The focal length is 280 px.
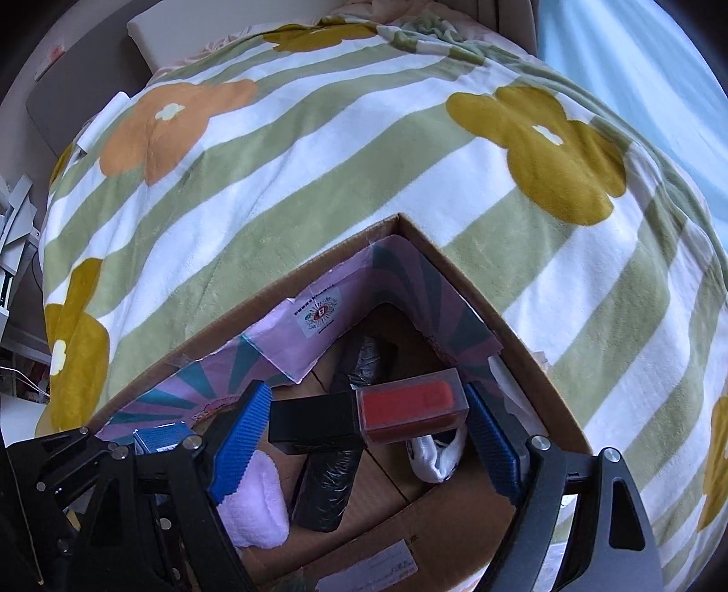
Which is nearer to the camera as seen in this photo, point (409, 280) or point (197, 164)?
point (409, 280)

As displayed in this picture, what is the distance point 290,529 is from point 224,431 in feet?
0.51

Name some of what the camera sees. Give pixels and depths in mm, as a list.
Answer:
- lip gloss (368, 416): 102 mm
- cardboard box (542, 390): 109 mm

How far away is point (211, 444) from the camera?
7.1 centimetres

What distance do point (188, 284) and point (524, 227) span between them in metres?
0.32

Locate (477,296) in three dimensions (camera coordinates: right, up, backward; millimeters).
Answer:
(52, 7, -121)

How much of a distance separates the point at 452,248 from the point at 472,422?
0.514 feet

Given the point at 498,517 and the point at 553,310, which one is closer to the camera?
the point at 498,517

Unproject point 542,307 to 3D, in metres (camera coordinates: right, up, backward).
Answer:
(0.150, 0.003, -0.200)

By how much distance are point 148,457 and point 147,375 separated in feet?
0.22

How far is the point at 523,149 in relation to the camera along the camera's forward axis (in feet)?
0.74

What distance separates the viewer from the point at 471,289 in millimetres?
123

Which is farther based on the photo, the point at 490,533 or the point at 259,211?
the point at 259,211

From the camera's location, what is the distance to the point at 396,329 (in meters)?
0.21

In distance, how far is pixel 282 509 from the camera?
155 millimetres

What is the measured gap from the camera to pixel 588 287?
0.633 feet

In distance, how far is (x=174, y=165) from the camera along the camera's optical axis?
25.1cm

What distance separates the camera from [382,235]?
0.453 feet
